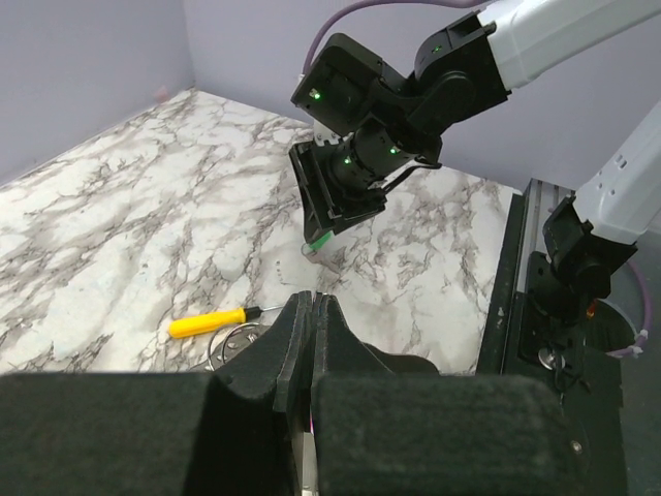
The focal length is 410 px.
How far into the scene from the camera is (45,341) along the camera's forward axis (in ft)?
1.386

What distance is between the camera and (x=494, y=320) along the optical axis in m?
0.506

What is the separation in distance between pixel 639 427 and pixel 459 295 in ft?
0.756

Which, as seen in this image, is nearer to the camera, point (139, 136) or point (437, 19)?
point (437, 19)

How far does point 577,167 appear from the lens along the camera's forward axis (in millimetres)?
693

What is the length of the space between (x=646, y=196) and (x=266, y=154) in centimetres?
55.3

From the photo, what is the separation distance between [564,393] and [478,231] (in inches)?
10.47

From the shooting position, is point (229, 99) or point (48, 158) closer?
point (48, 158)

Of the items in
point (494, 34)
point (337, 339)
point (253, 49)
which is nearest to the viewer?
point (337, 339)

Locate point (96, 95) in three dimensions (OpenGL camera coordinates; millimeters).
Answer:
(-413, 274, -697)

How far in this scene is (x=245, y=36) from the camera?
79.5cm

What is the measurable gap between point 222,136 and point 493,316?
56.0cm

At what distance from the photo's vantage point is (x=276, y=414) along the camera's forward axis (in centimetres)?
4.9

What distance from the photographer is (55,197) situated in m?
0.586

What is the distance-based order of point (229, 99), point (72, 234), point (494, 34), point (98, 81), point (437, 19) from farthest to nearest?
point (229, 99) > point (98, 81) > point (437, 19) > point (72, 234) > point (494, 34)

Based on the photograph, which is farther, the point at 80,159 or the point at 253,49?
the point at 253,49

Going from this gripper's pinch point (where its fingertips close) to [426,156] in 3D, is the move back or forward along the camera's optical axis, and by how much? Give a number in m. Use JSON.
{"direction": "forward", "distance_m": 0.206}

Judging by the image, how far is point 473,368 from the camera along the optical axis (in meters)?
0.455

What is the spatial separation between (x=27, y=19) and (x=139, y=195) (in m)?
0.280

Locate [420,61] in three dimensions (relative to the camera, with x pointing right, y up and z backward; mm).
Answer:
(72, 159, -333)

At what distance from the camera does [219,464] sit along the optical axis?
0.126ft

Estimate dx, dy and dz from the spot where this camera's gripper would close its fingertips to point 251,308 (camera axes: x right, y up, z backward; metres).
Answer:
(-0.087, -0.044, -0.314)

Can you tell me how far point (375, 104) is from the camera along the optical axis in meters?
0.331

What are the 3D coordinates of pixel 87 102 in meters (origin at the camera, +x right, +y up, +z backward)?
(-0.423, 0.258, -0.687)

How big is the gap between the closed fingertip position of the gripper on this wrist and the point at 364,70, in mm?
240

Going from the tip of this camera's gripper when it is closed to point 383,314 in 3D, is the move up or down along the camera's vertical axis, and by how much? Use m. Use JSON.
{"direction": "down", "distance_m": 0.056}

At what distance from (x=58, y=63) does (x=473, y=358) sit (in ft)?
2.409
